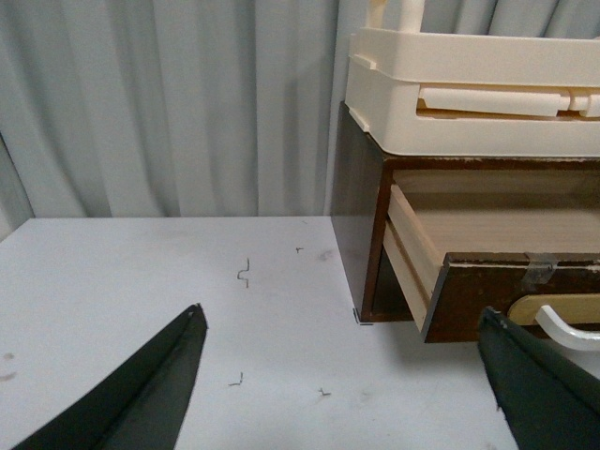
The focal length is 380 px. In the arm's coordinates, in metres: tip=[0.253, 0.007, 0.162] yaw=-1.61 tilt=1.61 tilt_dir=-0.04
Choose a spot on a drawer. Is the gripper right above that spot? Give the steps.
Drawer: pixel (473, 300)
Going straight down, the gripper lands: below the image
Offset right in the image ≈ 0.116 m
Offset up in the image ≈ 0.127 m
Image right, in the arm's axes = (cos(yaw), sin(yaw)) = (cos(-1.61), sin(-1.61)) = (-0.039, -0.999)
Image up, in the arm's axes = (-sin(yaw), cos(yaw)) = (0.999, -0.039)
Move = offset right · image right + offset up · image up = 0.116 · (-0.039, -0.999) + 0.127 · (0.999, -0.039) = (0.122, -0.121) m
Target = tip + move = (0.253, 0.007) + (0.122, -0.121) = (0.375, -0.114) m
Distance to move = √(0.122² + (-0.121)²) = 0.172 m
Lined up (within 0.02 m)? 0.172 ≥ 0.02, so no
